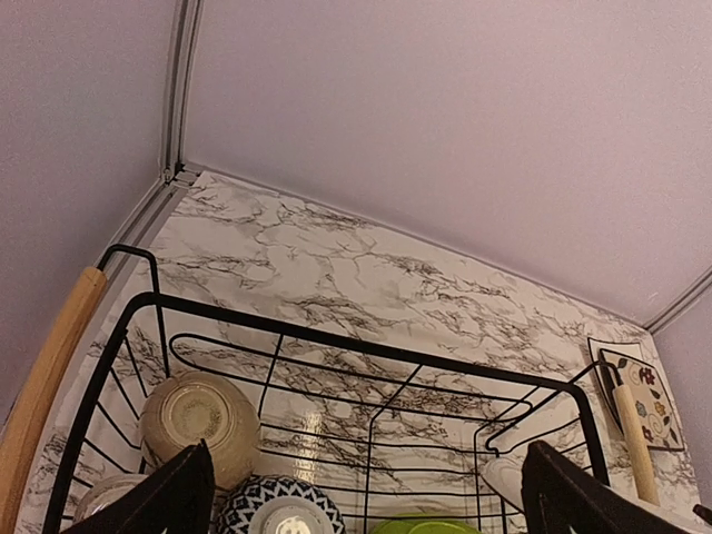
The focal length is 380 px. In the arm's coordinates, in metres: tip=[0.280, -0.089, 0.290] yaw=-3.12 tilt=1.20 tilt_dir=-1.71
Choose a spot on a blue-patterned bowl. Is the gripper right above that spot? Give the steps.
Blue-patterned bowl: pixel (268, 505)
Going straight down, the gripper lands at: (267, 519)
Gap right in the image ~ 0.000 m
Gap up in the image ~ 0.012 m
Image right, in the arm's axes = (cos(yaw), sin(yaw)) = (cos(-3.12), sin(-3.12)) = (-1.000, -0.022)
Image up, in the arm's axes = (-sin(yaw), cos(yaw)) = (0.022, -1.000)
Move = gap right * image right + gap up * image up = 0.000 * (-1.000, -0.022) + 0.012 * (0.022, -1.000) = (0.000, -0.012) m
Goal = tip + move = (0.280, -0.089) + (0.000, -0.012) = (0.280, -0.101) m
Length of the move = sqrt(0.000**2 + (-0.012)**2) = 0.012 m
Lined up (within 0.02 m)? 0.012 < 0.02, so yes
